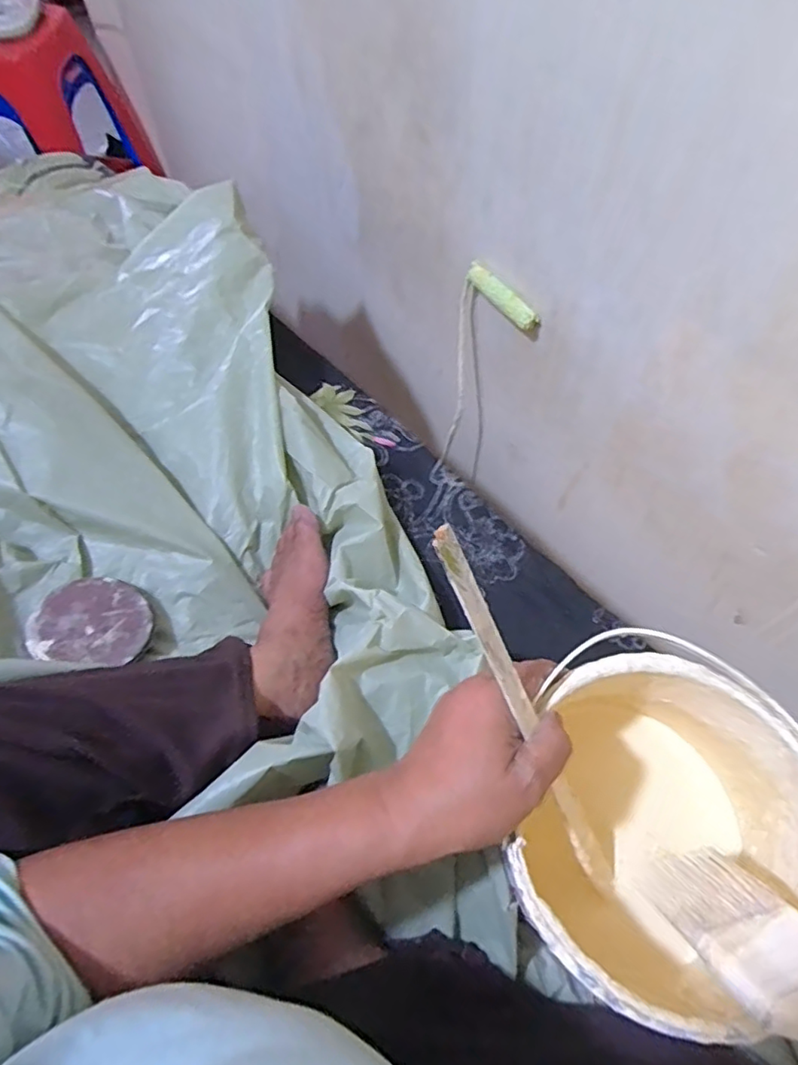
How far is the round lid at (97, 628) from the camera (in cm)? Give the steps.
Edge pixels: (25, 624), (154, 624)
True size ~ 11.3 cm
Size in the image = 154 - 25 = 129 px
Focal length ~ 600 px
Depth = focal length * true size / size in the image = 600 * 11.3 / 129 = 52.6 cm
